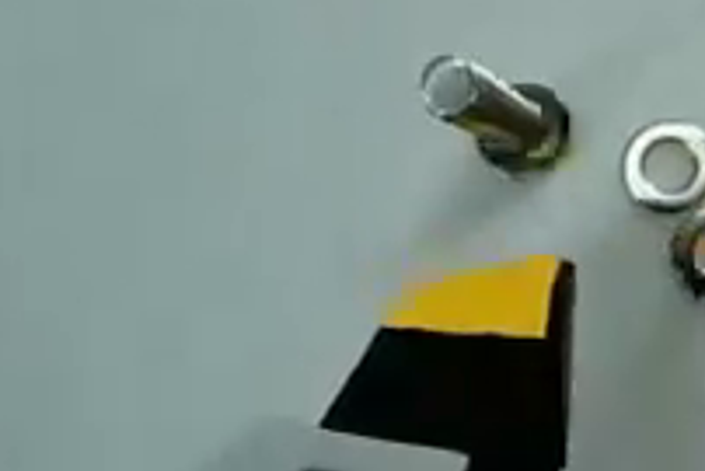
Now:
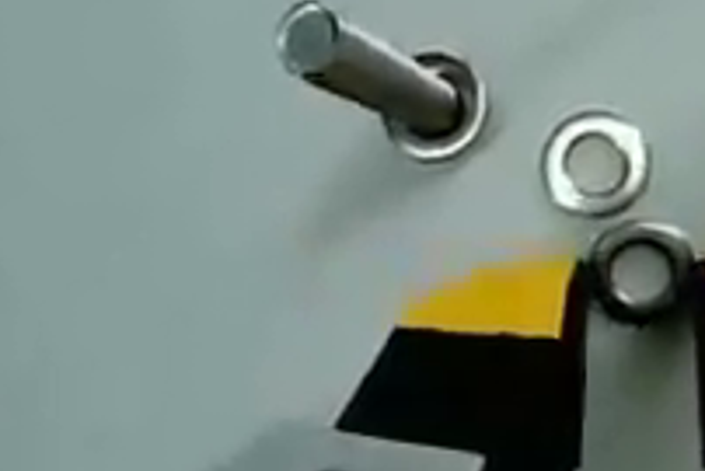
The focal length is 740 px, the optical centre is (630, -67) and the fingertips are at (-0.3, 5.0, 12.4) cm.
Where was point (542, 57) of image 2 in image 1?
[610, 75]
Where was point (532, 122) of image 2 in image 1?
[610, 132]
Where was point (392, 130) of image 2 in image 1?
[485, 150]
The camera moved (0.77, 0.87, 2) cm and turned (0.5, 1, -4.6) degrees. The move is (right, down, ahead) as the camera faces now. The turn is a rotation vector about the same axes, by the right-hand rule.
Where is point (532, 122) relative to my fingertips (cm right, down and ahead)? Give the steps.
In image 1: (610, 132)
Lens distortion: small
Corrected for the turn = (610, 132) rotated by (-0.5, -1, 4.6) degrees = (581, 136)
Parallax in x = 581 − 532 = 49 px
Pixels from centre = 581 − 630 = -49 px
Depth = (focal length × move right − pixels from centre × move ahead) / parallax = (740 × 0.77 − (-49) × 2) / 49 = (569.8 − (-98)) / 49 = 667.8 / 49 = 13.6 cm
Right of the camera ≈ -1.9 cm
Down from the camera ≈ 3.6 cm
Offset = (right, down, depth) − fingertips = (-1.9, 3.6, 13.6) − (-0.3, 5.0, 12.4) = (-1.6, -1.4, 1.2) cm
Between the fingers? maybe
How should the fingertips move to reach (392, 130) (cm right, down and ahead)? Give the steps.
In image 1: (485, 150)
Lens distortion: too large to triangulate
Estimated depth ≈ 13.2 cm
Right of the camera ≈ -4.5 cm
Down from the camera ≈ 3.8 cm
Offset = (right, down, depth) − fingertips = (-4.5, 3.8, 13.2) − (-0.3, 5.0, 12.4) = (-4.2, -1.2, 0.8) cm
Between the fingers? maybe
